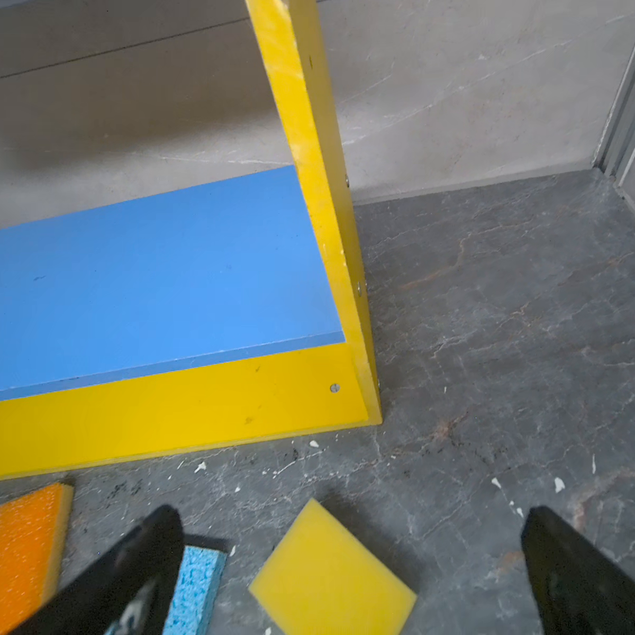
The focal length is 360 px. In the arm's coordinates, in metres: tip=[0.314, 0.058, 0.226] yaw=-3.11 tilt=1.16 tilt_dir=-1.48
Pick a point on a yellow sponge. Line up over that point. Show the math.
Yellow sponge: pixel (325, 589)
Going straight down, the gripper lands at: (393, 586)
Offset right in the image ≈ -0.047 m
Offset up in the image ≈ -0.001 m
Image right, in the arm's axes = (cos(yaw), sin(yaw)) = (cos(-3.11), sin(-3.11)) = (-1.000, -0.032)
Image up, in the arm's axes = (-sin(yaw), cos(yaw)) = (0.032, -1.000)
Move = offset right · image right + offset up · image up = -0.047 · (-1.000, -0.032) + (-0.001) · (0.032, -1.000) = (0.047, 0.003) m
Target = tip + move = (0.314, 0.058) + (0.047, 0.003) = (0.361, 0.061) m
Length of the move = √(0.047² + 0.003²) = 0.047 m
Lined up already (within 0.02 m)? 0.047 ≥ 0.02, so no
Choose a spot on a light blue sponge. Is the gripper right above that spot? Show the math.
Light blue sponge: pixel (191, 609)
Going straight down, the gripper lands at: (393, 586)
Offset right in the image ≈ -0.151 m
Offset up in the image ≈ -0.008 m
Image right, in the arm's axes = (cos(yaw), sin(yaw)) = (cos(-3.11), sin(-3.11)) = (-1.000, -0.032)
Image up, in the arm's axes = (-sin(yaw), cos(yaw)) = (0.032, -1.000)
Move = offset right · image right + offset up · image up = -0.151 · (-1.000, -0.032) + (-0.008) · (0.032, -1.000) = (0.151, 0.013) m
Target = tip + move = (0.314, 0.058) + (0.151, 0.013) = (0.465, 0.071) m
Length of the move = √(0.151² + 0.013²) = 0.152 m
Lined up (within 0.02 m)? 0.152 ≥ 0.02, so no
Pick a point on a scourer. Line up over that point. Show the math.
Scourer: pixel (11, 580)
Going straight down, the gripper lands at: (393, 586)
Offset right in the image ≈ -0.314 m
Offset up in the image ≈ 0.012 m
Image right, in the arm's axes = (cos(yaw), sin(yaw)) = (cos(-3.11), sin(-3.11)) = (-1.000, -0.032)
Image up, in the arm's axes = (-sin(yaw), cos(yaw)) = (0.032, -1.000)
Move = offset right · image right + offset up · image up = -0.314 · (-1.000, -0.032) + 0.012 · (0.032, -1.000) = (0.314, -0.002) m
Target = tip + move = (0.314, 0.058) + (0.314, -0.002) = (0.628, 0.056) m
Length of the move = √(0.314² + (-0.002)²) = 0.314 m
Lined up already (within 0.02 m)? 0.314 ≥ 0.02, so no
